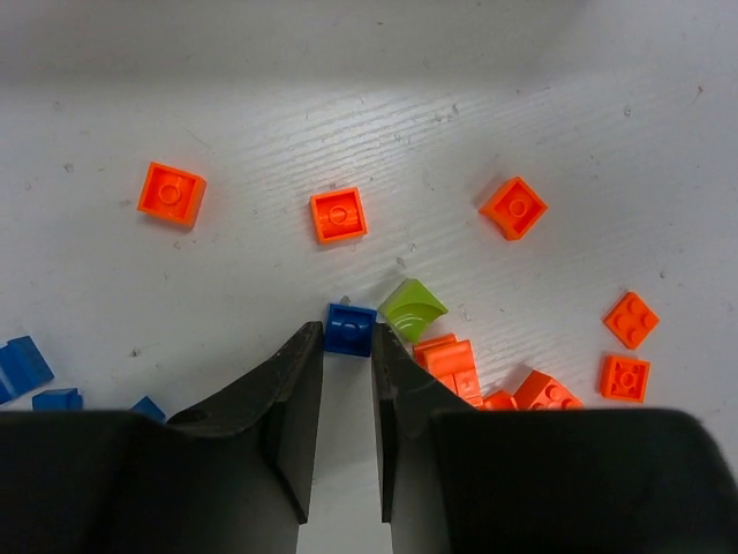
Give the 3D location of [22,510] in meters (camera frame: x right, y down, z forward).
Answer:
(-0.023, 0.015, 0.029)

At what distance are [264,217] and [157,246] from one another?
3.6 centimetres

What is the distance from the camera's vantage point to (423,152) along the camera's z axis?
0.158m

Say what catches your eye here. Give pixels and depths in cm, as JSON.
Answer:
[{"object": "bench", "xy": [346, 105], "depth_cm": 15.4}, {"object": "blue lego", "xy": [349, 328], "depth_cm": 14.9}]

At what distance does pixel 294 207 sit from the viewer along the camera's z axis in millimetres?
152

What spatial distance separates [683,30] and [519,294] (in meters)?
0.121

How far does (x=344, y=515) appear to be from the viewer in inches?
6.19

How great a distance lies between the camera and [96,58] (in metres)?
0.142

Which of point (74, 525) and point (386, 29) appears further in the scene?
point (386, 29)

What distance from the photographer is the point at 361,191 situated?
0.510 feet

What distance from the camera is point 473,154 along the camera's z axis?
0.161 metres

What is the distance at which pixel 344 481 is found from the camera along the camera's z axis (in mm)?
157

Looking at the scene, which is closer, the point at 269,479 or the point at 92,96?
the point at 269,479

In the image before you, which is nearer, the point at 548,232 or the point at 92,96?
the point at 92,96

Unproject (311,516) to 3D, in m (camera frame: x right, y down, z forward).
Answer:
(-0.021, 0.081, 0.156)

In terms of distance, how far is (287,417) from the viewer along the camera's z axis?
78 mm

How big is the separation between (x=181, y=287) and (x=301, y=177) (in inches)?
2.12

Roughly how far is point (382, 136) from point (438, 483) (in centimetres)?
13.7
